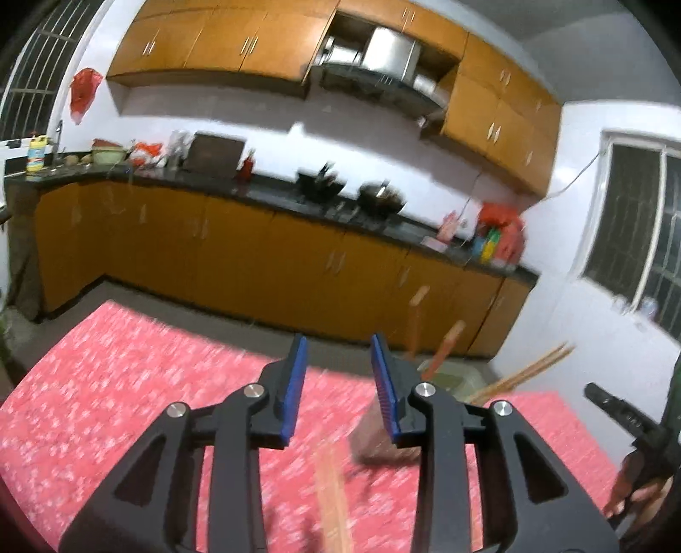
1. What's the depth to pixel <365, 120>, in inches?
About 63.9 in.
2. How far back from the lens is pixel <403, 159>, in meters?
About 1.751 m.
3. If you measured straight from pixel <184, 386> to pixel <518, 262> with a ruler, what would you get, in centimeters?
About 227.4 cm.
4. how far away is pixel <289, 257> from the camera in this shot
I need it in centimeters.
About 135.2 cm.
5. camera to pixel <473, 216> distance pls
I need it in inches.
About 77.3 in.
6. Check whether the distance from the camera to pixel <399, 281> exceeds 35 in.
Yes.
